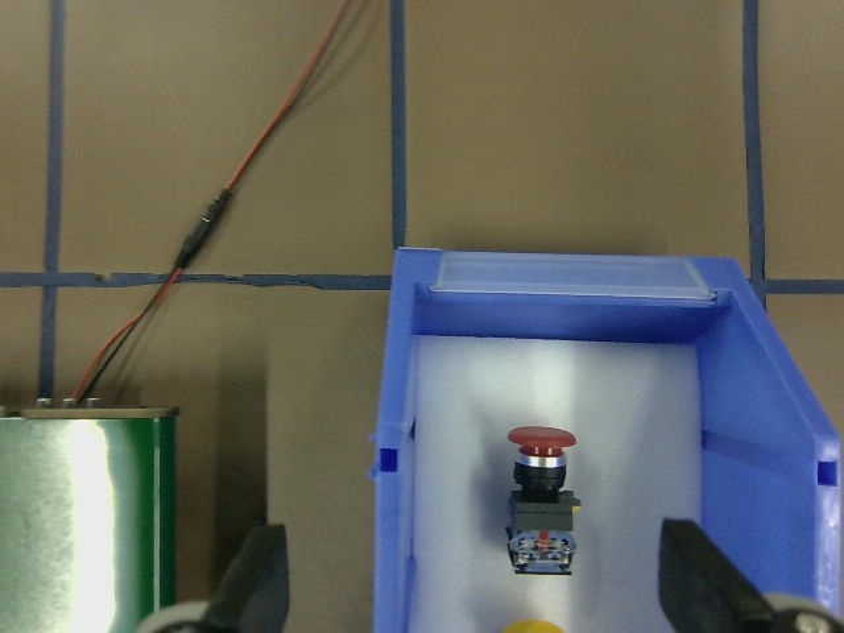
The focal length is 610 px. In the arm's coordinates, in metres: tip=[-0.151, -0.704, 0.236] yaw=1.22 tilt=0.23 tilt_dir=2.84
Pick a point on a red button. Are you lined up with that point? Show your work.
Red button: pixel (537, 441)
Going straight down, the gripper lands at: (451, 451)
Error right in the image ≈ 0.048 m
Error up in the image ≈ 0.008 m
Image right, in the arm's axes = (cos(yaw), sin(yaw)) = (cos(1.22), sin(1.22)) = (0.344, 0.939)
Image up, in the arm's axes = (-sin(yaw), cos(yaw)) = (-0.939, 0.344)
Move = error right × image right + error up × image up = 0.048 × (0.344, 0.939) + 0.008 × (-0.939, 0.344) = (0.009, 0.048) m
New position = tip + move = (-0.151, -0.704) + (0.009, 0.048) = (-0.142, -0.656) m
Length of the move = √(0.009² + 0.048²) = 0.049 m
Lined up (within 0.02 m)? 0.049 ≥ 0.02, so no
